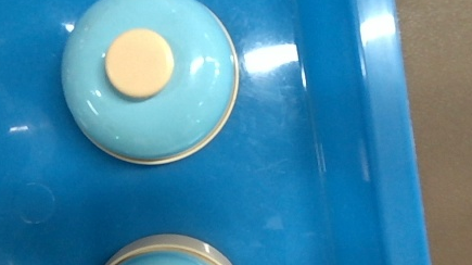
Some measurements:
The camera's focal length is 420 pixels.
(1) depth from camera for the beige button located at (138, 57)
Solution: 12.4 cm
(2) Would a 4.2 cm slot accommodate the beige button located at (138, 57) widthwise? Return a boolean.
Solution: True
